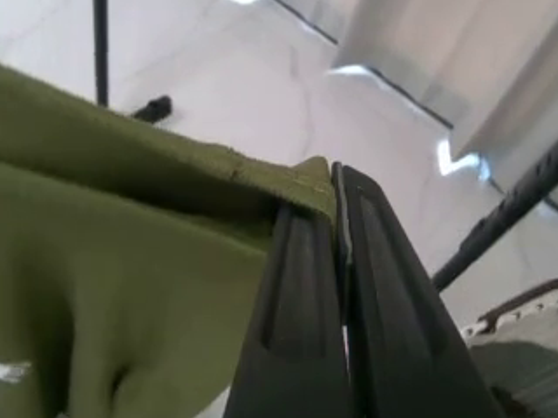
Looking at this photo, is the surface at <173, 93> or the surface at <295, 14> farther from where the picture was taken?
The surface at <295, 14>.

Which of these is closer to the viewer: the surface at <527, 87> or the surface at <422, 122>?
The surface at <527, 87>.

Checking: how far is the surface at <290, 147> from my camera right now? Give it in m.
Approx. 1.40 metres.

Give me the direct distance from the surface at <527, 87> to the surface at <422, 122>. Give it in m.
Approx. 0.33 metres.

